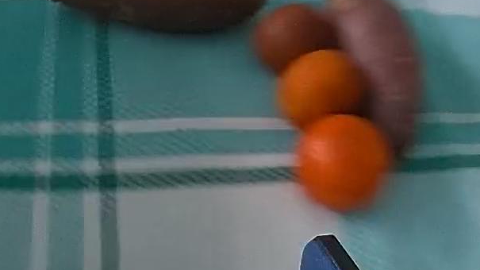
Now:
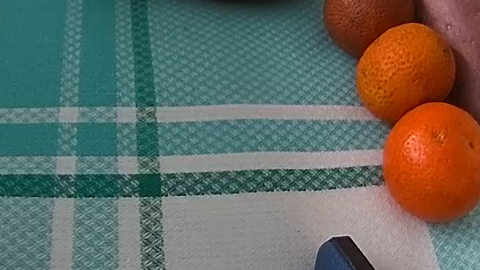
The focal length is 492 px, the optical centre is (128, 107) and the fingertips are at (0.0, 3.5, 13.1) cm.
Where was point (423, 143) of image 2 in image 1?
[328, 148]
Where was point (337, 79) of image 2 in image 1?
[263, 96]
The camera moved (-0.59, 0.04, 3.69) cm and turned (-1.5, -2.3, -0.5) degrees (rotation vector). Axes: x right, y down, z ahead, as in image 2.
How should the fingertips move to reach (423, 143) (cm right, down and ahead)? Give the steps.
In image 1: (328, 148)
Lens distortion: too large to triangulate
Depth ≈ 10.6 cm
Right of the camera ≈ 7.3 cm
Down from the camera ≈ 0.9 cm
From the fingertips = (right, down, depth) - fingertips = (7.3, 0.9, 10.6) - (0.0, 3.5, 13.1) = (7.3, -2.6, -2.5) cm
Is that point where the fingertips would close? no
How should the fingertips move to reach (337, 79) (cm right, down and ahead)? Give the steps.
In image 1: (263, 96)
Lens distortion: too large to triangulate
Depth ≈ 14.5 cm
Right of the camera ≈ 6.6 cm
Down from the camera ≈ -0.9 cm
From the fingertips = (right, down, depth) - fingertips = (6.6, -0.9, 14.5) - (0.0, 3.5, 13.1) = (6.6, -4.4, 1.4) cm
Is that point where the fingertips would close? no
